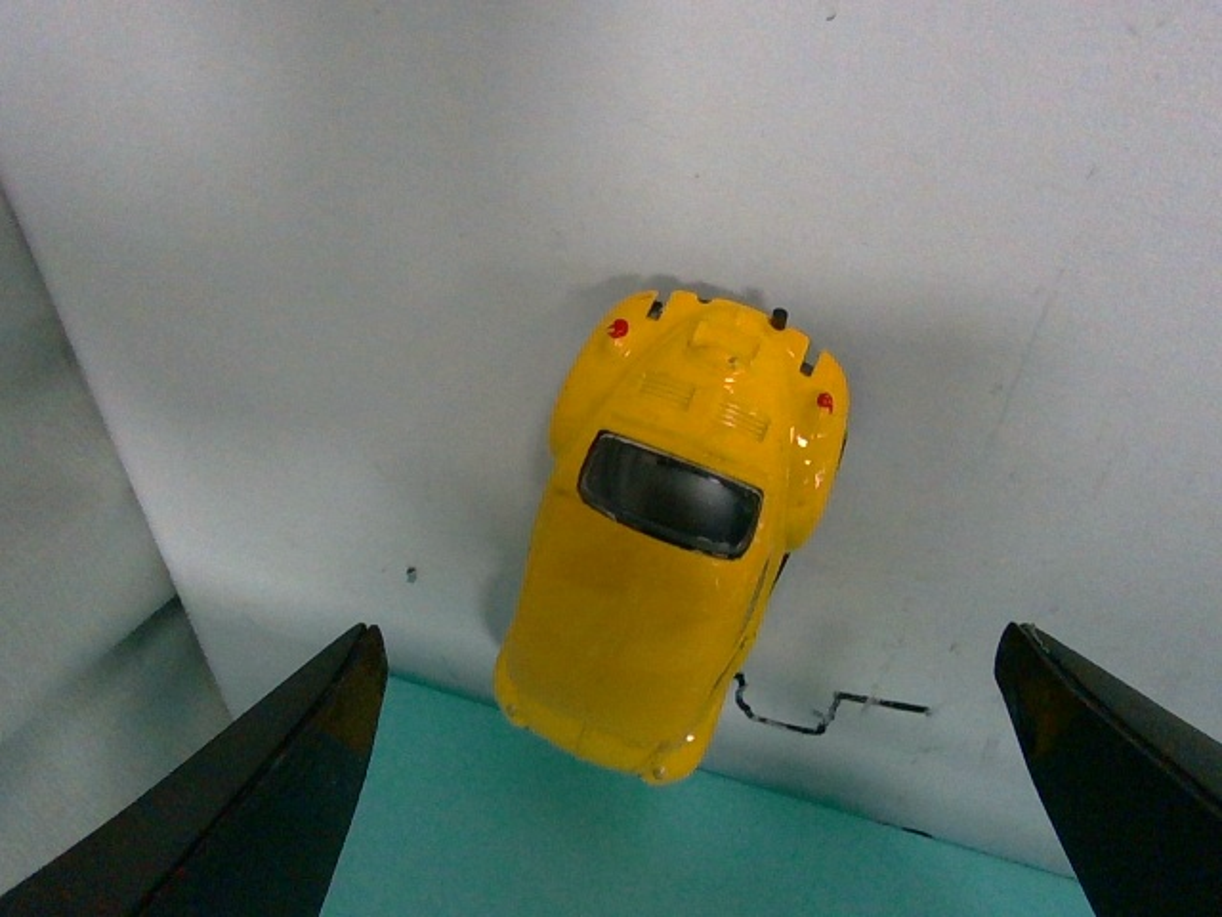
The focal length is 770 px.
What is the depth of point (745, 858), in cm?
16.5
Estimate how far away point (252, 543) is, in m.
0.197
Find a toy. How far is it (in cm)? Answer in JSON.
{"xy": [697, 430], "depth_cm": 10.7}
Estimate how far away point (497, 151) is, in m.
0.125
